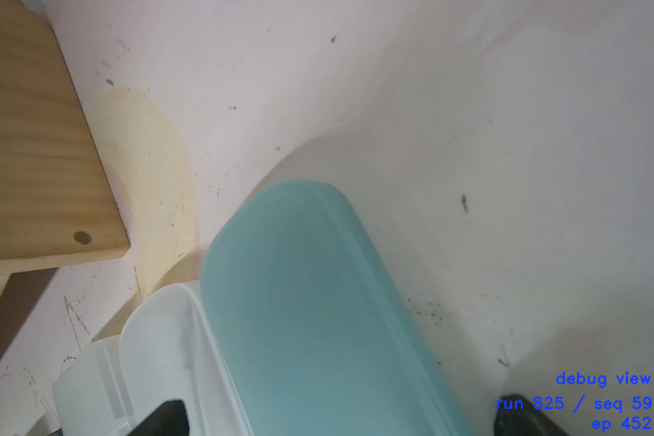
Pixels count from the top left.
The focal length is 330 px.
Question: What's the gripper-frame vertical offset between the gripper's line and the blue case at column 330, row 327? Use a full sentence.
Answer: In the wrist camera image, the vertical offset of the blue case at column 330, row 327 from the gripper's pointing line is 0.010 m up.

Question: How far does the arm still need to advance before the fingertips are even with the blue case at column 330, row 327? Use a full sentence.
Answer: The forward offset of the blue case at column 330, row 327 from the gripper's fingertips along the tool axis is 0.023 m.

